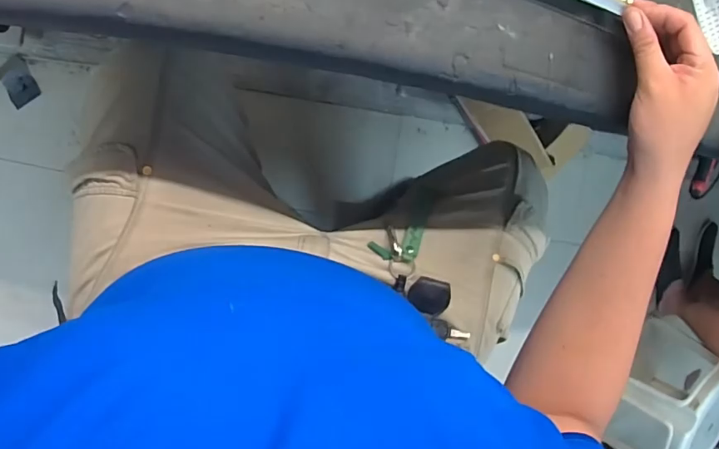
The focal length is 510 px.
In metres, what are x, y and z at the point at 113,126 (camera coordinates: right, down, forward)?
(-0.240, -0.094, 0.453)

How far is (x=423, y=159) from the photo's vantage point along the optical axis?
45.07 inches

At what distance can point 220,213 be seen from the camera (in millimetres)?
490

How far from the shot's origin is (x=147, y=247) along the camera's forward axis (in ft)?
1.52

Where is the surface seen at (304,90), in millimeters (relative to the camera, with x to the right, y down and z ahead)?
(-104, -261, 973)

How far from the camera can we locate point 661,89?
0.34m

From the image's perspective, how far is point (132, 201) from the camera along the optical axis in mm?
455

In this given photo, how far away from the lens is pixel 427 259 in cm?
57.3

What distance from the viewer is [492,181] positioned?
0.63 m

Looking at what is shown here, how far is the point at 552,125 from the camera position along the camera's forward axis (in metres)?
1.02

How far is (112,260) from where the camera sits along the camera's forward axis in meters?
0.46
